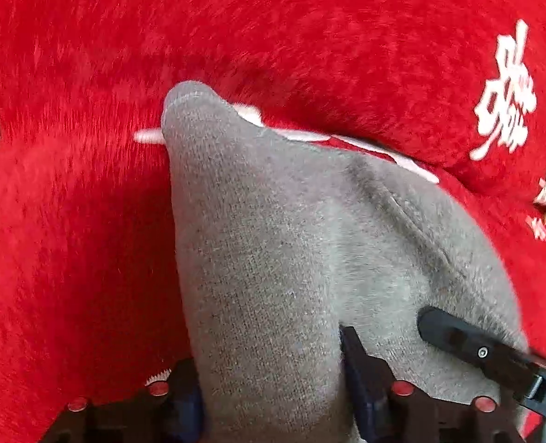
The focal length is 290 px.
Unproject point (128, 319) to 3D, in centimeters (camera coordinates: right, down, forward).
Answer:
(-7.4, 4.8, 12.6)

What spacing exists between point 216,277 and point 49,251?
121mm

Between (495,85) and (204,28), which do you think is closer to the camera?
(204,28)

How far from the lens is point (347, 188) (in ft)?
0.513

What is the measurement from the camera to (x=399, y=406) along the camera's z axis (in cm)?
6.1

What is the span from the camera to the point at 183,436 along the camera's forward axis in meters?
0.057

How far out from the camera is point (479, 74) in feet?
0.670

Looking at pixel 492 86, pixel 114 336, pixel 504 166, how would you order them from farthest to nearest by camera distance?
pixel 504 166 > pixel 492 86 > pixel 114 336

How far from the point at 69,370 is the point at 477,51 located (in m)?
0.392

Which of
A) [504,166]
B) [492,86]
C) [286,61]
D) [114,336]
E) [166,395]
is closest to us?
[166,395]

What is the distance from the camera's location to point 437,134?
0.851 feet

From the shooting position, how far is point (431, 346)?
0.108m

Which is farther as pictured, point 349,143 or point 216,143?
point 349,143

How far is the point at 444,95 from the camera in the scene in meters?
0.217

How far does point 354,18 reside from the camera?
0.160m

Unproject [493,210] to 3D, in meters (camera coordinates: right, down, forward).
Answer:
(0.385, -0.033, 0.393)

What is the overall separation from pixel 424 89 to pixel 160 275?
0.255m

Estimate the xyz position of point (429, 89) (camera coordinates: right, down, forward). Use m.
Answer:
(0.137, -0.124, 0.211)

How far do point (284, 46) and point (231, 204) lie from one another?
0.451 ft

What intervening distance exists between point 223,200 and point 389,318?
86 millimetres

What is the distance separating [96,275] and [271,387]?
116mm

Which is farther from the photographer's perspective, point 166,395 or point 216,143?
point 216,143

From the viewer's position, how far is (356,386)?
0.243 ft
